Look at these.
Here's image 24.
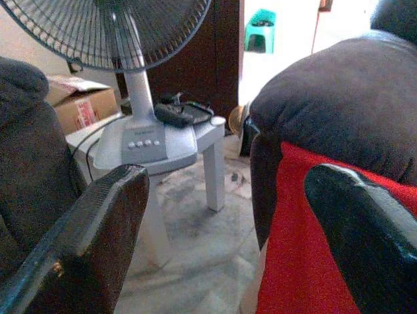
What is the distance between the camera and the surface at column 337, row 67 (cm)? 41.5
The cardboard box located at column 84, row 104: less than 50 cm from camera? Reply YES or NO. NO
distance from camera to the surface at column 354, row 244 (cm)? 7.2
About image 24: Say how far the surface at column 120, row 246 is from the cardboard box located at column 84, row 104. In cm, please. 88.2
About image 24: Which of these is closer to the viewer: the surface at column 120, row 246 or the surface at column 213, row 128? surface at column 120, row 246
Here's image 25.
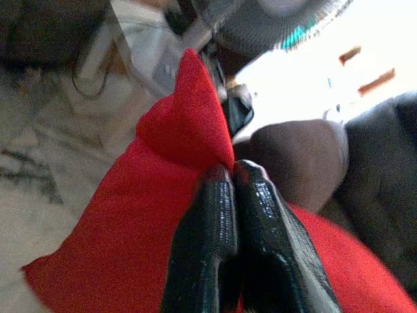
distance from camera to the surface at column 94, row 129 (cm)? 93.7
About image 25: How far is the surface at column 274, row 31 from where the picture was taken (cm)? 58.5
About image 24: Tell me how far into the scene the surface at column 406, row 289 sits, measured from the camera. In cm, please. 5.7
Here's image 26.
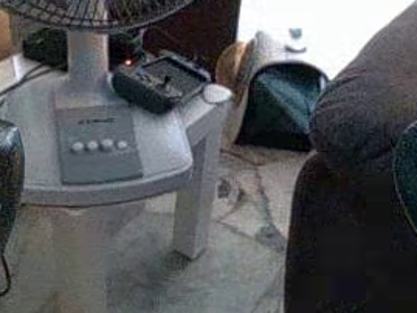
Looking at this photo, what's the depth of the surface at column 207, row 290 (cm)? 111.7
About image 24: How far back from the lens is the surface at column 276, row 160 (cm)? 44.2
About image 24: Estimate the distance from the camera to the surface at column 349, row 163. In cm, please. 34.7
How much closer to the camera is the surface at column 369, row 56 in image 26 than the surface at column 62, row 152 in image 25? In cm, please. 16.5
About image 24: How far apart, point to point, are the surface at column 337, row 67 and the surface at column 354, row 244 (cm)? 41.4
